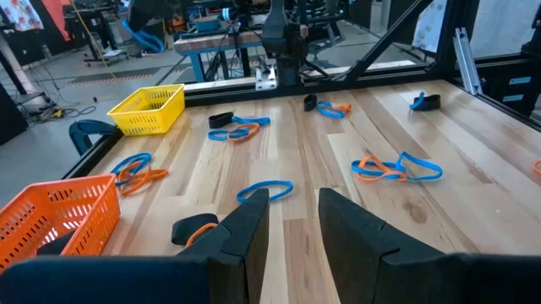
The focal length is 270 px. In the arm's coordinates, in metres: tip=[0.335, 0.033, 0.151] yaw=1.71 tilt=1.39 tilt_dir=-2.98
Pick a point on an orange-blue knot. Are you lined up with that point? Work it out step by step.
Orange-blue knot: pixel (396, 169)
Spot straight below the gripper: below the picture
Offset right in the picture ≈ 0.138 m
Offset up in the picture ≈ 0.226 m
Picture right, in the arm's axes = (cos(yaw), sin(yaw)) = (cos(1.71), sin(1.71)) = (-0.139, 0.990)
Picture up, in the arm's axes = (-sin(yaw), cos(yaw)) = (-0.990, -0.139)
Move = offset right × picture right + offset up × picture up = 0.138 × (-0.139, 0.990) + 0.226 × (-0.990, -0.139) = (-0.243, 0.105) m
Target = tip + move = (0.335, 0.033) + (-0.243, 0.105) = (0.092, 0.138) m
Distance to move = √((-0.243)² + 0.105²) = 0.265 m
Lined up (within 0.02 m)? 0.265 ≥ 0.02, so no
